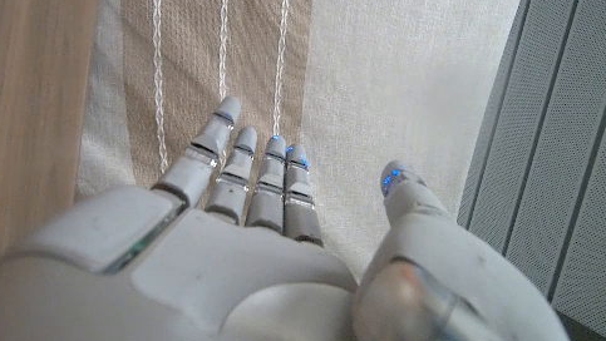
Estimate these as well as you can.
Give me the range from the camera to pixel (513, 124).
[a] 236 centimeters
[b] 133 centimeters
b
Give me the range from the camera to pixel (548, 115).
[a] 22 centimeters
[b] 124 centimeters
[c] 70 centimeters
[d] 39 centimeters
b
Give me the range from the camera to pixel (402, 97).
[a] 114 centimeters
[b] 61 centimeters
b
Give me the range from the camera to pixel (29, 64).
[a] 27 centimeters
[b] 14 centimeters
a
